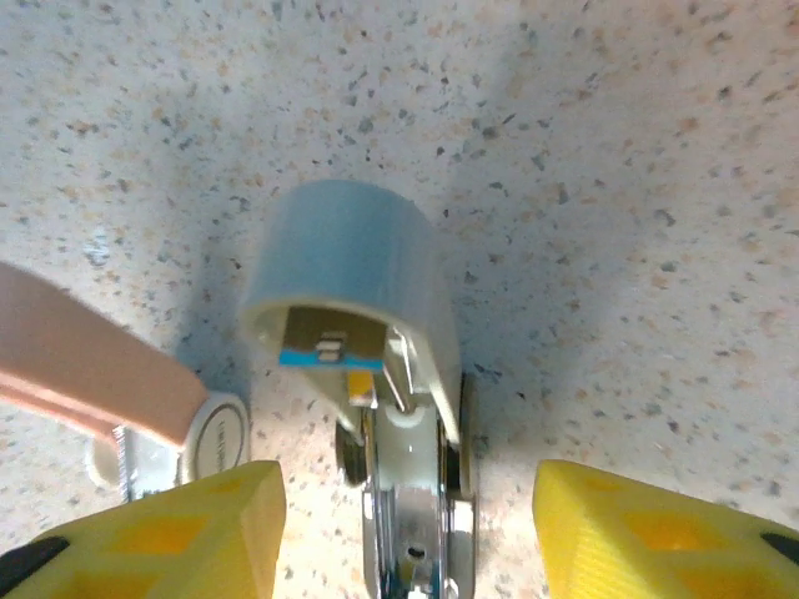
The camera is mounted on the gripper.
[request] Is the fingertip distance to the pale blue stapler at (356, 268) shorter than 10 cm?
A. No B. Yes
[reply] B
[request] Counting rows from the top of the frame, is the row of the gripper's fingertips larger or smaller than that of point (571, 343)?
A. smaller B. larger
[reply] B
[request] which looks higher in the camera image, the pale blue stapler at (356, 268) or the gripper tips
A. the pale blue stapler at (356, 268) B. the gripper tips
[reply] A
